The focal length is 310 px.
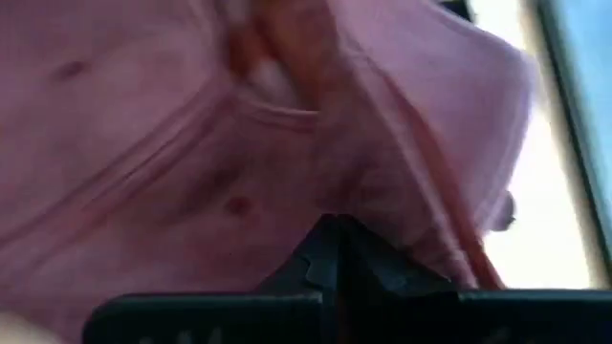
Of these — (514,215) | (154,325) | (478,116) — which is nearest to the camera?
(154,325)

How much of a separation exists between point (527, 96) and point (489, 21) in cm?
30.1

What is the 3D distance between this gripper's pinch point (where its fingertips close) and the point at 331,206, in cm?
1.4

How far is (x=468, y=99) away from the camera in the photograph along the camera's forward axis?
13.2cm

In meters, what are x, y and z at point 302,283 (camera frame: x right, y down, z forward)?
(-0.002, 0.022, 0.061)

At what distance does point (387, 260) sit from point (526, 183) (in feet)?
1.177

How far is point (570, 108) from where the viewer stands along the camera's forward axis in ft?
1.220

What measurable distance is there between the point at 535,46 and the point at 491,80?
13.25 inches

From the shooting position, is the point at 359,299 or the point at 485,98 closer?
the point at 359,299

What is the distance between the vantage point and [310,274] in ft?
0.210

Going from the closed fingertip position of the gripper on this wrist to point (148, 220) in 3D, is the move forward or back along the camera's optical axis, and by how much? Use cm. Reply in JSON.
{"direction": "forward", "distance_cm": 3.1}

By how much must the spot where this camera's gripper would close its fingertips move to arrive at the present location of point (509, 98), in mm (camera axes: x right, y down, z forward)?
(73, -50, 21)

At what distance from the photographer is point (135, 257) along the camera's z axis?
137 millimetres

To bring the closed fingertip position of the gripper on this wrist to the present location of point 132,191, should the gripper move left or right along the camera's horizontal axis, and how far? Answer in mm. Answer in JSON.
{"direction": "left", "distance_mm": 91}

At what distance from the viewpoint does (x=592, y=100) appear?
1.254 ft

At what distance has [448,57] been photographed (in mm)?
136

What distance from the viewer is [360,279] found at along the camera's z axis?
77mm

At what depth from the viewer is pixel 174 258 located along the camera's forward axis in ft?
0.450

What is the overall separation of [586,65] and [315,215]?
0.458 metres

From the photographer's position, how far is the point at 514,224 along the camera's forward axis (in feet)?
1.113

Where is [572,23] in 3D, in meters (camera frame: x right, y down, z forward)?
(0.328, -0.189, 0.388)

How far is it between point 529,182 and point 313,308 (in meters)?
0.402

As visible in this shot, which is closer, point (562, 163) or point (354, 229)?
point (354, 229)

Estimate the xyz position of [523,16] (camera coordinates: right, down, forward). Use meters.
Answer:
(0.261, -0.193, 0.379)

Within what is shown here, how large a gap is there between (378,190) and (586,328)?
0.238ft

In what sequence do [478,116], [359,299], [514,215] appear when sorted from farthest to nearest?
[514,215], [478,116], [359,299]

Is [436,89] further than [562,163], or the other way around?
[562,163]
